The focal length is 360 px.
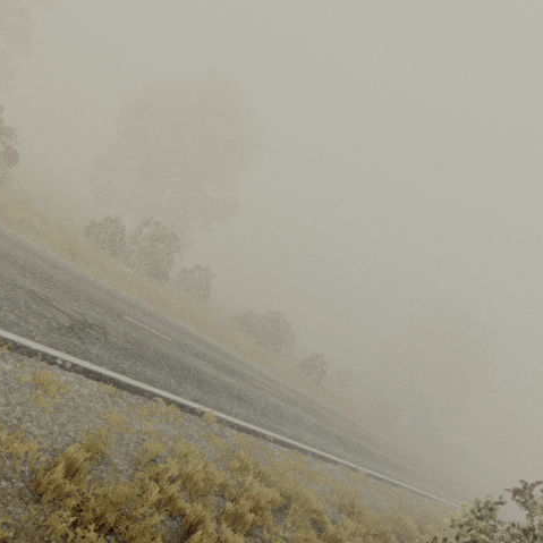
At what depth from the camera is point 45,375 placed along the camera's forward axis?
4918mm

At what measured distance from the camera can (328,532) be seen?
631 centimetres

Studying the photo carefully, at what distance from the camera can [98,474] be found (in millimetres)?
4073

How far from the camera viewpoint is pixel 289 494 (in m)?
6.79

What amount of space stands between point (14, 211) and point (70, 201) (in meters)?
21.8

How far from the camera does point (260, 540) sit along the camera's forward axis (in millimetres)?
5097

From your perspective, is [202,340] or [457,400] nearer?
[202,340]

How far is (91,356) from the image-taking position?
6.50m

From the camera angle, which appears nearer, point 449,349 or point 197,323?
point 197,323

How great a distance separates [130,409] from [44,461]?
7.80 feet

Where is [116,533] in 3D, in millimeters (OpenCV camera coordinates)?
(-1608, 2710, 3380)

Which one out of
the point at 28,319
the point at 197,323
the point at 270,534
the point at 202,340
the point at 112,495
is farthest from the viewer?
the point at 197,323

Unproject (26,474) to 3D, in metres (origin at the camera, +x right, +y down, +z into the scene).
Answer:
(-2.55, 2.11, 3.39)

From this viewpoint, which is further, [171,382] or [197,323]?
[197,323]

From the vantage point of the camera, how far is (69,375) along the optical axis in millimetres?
5639

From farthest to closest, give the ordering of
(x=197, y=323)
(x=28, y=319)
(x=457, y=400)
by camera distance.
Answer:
(x=457, y=400)
(x=197, y=323)
(x=28, y=319)

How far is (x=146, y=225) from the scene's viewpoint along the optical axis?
74.0 ft

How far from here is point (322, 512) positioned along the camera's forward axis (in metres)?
6.91

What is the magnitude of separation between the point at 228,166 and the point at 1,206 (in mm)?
25868

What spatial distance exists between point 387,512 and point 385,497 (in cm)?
218
